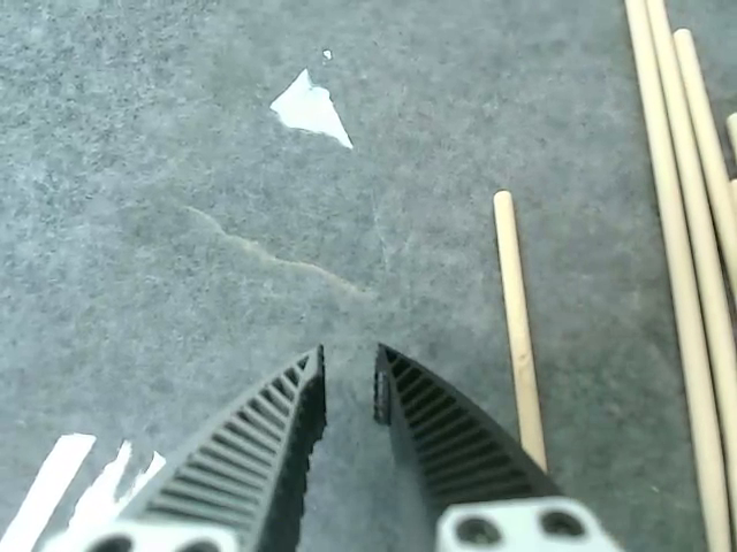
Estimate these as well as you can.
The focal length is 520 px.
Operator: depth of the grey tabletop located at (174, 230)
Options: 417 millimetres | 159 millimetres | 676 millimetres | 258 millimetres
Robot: 159 millimetres
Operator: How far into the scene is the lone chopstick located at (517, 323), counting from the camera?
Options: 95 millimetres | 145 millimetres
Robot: 145 millimetres
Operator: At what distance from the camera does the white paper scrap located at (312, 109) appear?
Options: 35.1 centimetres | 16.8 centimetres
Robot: 16.8 centimetres
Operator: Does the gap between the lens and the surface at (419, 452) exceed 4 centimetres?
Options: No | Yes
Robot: Yes
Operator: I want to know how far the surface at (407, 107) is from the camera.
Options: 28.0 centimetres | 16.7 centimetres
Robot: 16.7 centimetres
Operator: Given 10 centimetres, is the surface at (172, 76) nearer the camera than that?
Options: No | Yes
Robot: No
